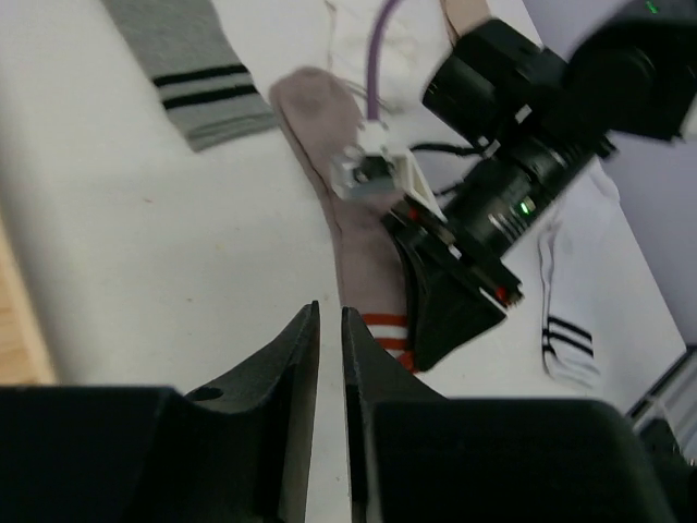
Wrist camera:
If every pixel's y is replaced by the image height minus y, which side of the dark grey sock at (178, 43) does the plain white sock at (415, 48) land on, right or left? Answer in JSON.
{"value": "right"}
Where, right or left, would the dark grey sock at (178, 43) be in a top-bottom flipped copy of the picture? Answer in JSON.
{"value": "left"}
